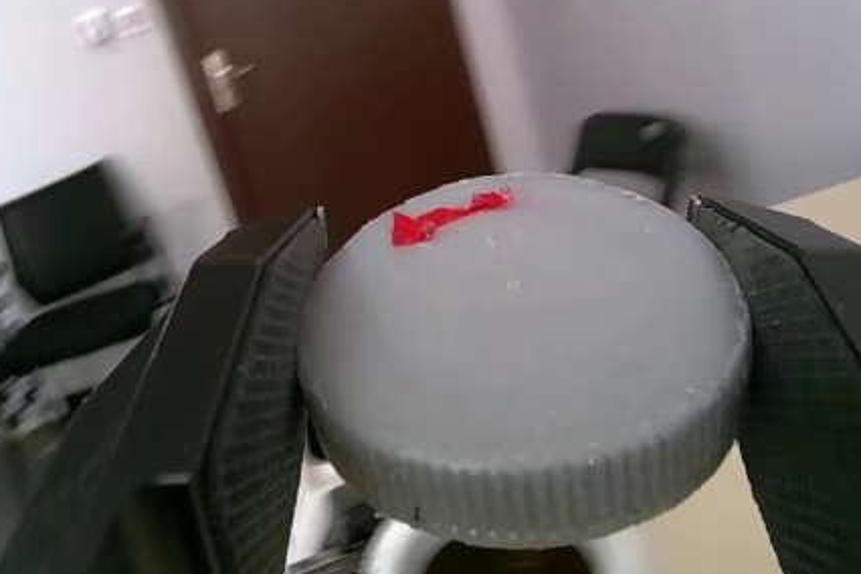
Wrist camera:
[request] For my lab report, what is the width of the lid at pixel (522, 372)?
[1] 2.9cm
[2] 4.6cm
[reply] [2] 4.6cm
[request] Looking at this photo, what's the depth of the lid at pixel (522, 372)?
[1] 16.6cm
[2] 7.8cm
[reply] [2] 7.8cm
